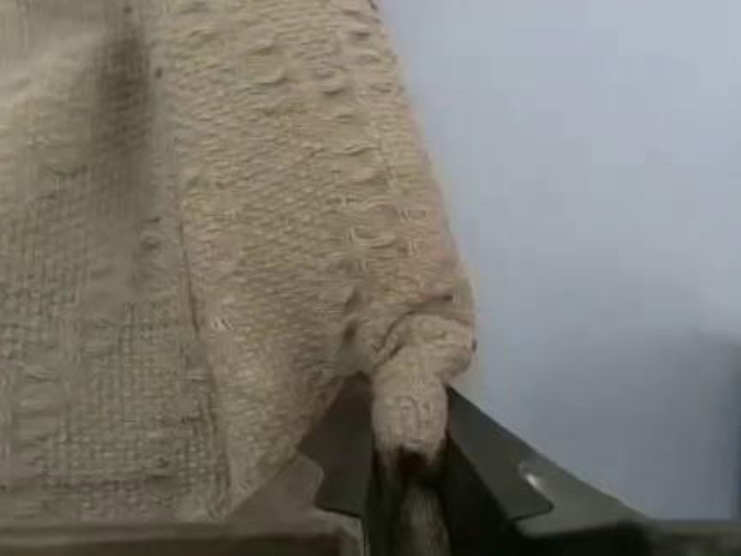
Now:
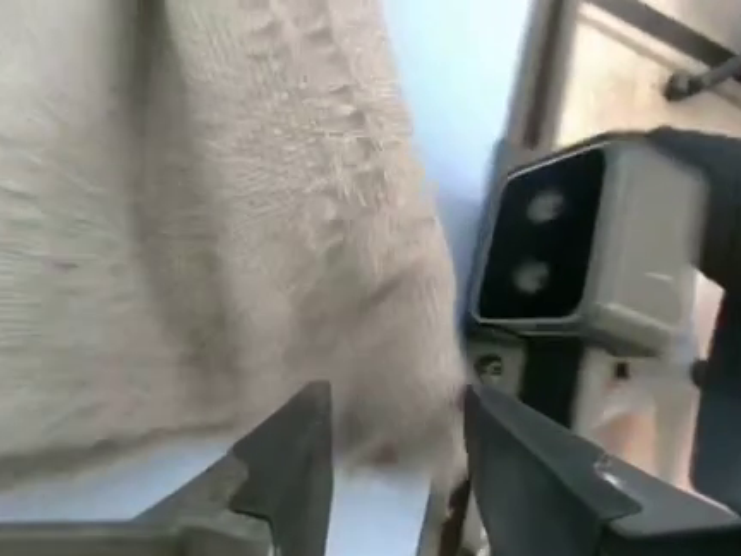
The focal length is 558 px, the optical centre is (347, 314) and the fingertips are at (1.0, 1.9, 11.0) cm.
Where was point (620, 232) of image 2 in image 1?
out of view
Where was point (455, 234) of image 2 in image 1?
[718, 381]
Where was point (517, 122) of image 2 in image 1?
out of view
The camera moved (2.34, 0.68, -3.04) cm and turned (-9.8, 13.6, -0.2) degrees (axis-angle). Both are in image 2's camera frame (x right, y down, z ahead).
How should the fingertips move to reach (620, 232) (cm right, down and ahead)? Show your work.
Match in image 1: out of view, so can't triangulate
Depth ≈ 11.6 cm
Right of the camera = (x − centre x) × depth ÷ focal length = (620 − 347) × 11.6 ÷ 558 = 5.7 cm
Down from the camera = (y − centre y) × depth ÷ focal length = (232 − 314) × 11.6 ÷ 558 = -1.7 cm
Offset = (right, down, depth) − fingertips = (5.7, -1.7, 11.6) − (1.0, 1.9, 11.0) = (4.7, -3.6, 0.6) cm
If I closed now, would that point be between the fingertips? no
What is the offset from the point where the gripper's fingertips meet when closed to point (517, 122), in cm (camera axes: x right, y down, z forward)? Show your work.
Match in image 1: out of view, so can't triangulate
Depth ≈ 17.4 cm
Right of the camera = (x − centre x) × depth ÷ focal length = (517 − 347) × 17.4 ÷ 558 = 5.3 cm
Down from the camera = (y − centre y) × depth ÷ focal length = (122 − 314) × 17.4 ÷ 558 = -6.0 cm
Offset = (right, down, depth) − fingertips = (5.3, -6.0, 17.4) − (1.0, 1.9, 11.0) = (4.3, -7.9, 6.4) cm
If I closed now, would that point be between the fingertips? no
